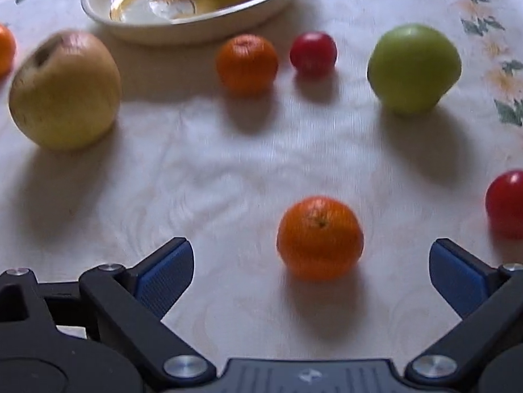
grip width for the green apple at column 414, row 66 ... 0.051 m
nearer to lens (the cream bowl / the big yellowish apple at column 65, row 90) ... The big yellowish apple
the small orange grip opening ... 0.035 m
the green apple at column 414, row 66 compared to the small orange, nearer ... The small orange
